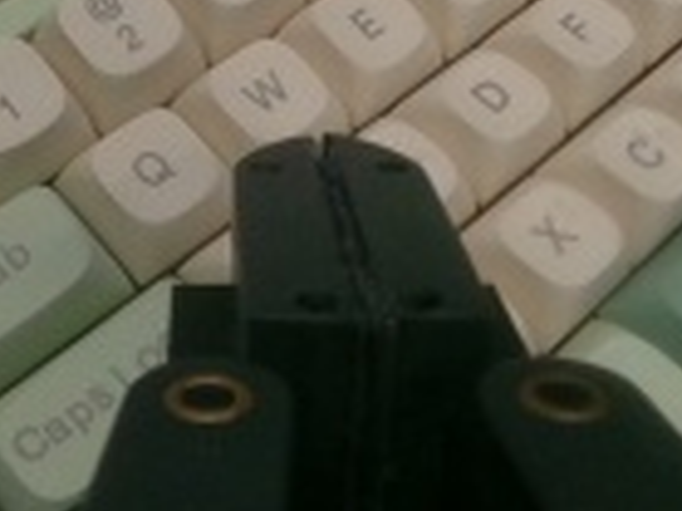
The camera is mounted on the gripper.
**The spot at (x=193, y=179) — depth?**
131 mm

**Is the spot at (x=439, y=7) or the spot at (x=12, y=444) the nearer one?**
the spot at (x=12, y=444)

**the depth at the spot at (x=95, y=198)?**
127 mm

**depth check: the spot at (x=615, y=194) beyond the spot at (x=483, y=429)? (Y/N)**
Y

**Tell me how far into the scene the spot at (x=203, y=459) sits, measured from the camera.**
66 mm

